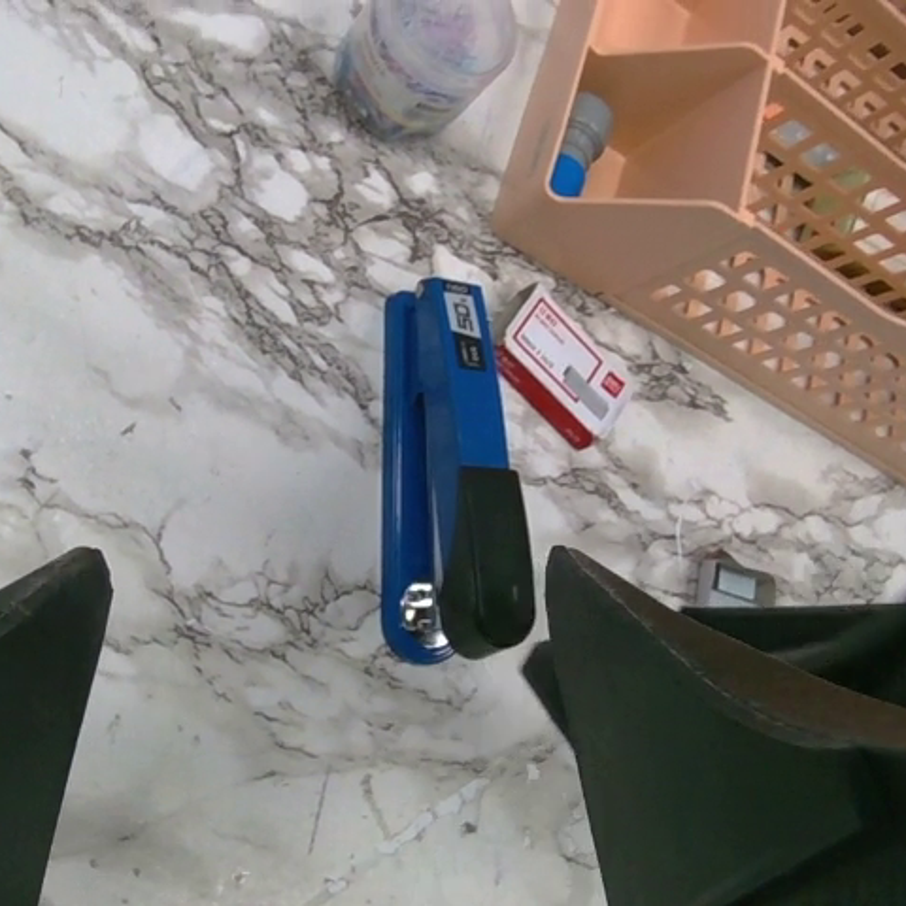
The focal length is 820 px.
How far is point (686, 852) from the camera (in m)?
0.09
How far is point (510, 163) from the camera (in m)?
0.38
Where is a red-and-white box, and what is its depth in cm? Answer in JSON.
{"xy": [563, 365], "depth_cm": 36.2}
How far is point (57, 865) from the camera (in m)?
0.26
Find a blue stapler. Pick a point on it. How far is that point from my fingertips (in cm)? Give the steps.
Where the fingertips would meet: pixel (324, 566), depth ≈ 14.9 cm
Blue stapler: pixel (448, 472), depth ≈ 29.6 cm
Ahead = object depth − fingertip depth = 29.6 − 14.9 = 14.7 cm
Right of the fingertips ≈ 3.8 cm
Down from the fingertips ≈ -1.5 cm
Distance = √(ahead² + right² + down²) = √(14.7² + 3.8² + (-1.5)²) = 15.3 cm
